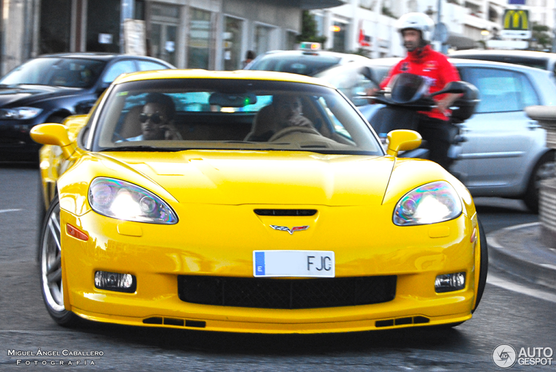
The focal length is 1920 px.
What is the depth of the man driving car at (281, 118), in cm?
1030.5
